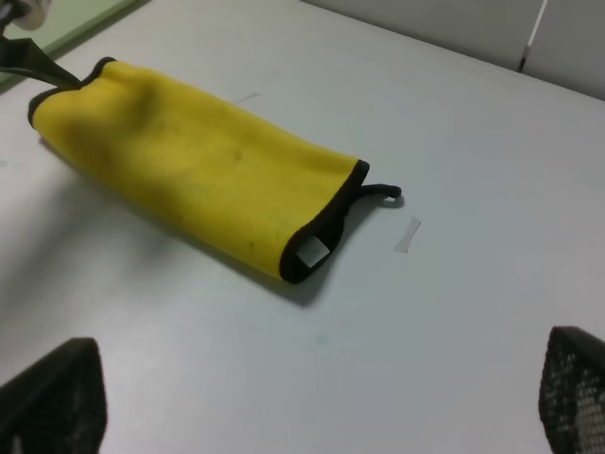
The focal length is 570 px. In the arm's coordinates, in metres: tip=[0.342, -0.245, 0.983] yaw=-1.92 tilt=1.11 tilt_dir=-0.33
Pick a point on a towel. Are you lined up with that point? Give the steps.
Towel: at (189, 161)
Spot straight below the gripper: below the image
Offset right in the image ≈ -0.104 m
Offset up in the image ≈ 0.307 m
Image right, in the arm's axes = (cos(yaw), sin(yaw)) = (cos(-1.92), sin(-1.92)) = (-0.342, -0.940)
Image up, in the arm's axes = (-sin(yaw), cos(yaw)) = (0.940, -0.342)
Move = offset right × image right + offset up × image up = -0.104 × (-0.342, -0.940) + 0.307 × (0.940, -0.342) = (0.324, -0.007) m
New position = tip + move = (0.342, -0.245) + (0.324, -0.007) = (0.666, -0.252) m
Distance to move = √(0.324² + (-0.007)²) = 0.324 m
Lined up (within 0.02 m)? 0.324 ≥ 0.02, so no
